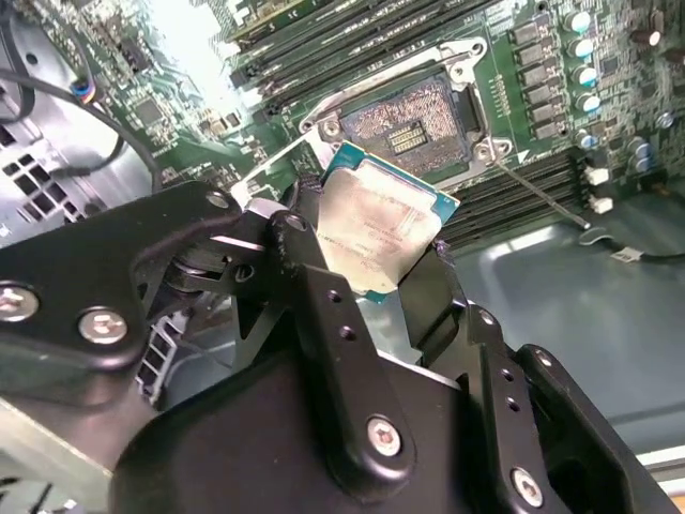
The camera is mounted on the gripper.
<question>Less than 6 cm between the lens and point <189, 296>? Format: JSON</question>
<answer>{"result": false}</answer>
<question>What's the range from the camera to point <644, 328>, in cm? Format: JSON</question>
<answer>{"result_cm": 19.4}</answer>
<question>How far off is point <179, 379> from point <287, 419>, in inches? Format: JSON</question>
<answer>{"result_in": 11.3}</answer>
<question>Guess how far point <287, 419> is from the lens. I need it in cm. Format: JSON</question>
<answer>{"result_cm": 6.5}</answer>
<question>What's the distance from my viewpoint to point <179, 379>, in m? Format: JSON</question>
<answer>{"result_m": 0.318}</answer>
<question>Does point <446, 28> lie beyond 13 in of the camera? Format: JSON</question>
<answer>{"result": false}</answer>
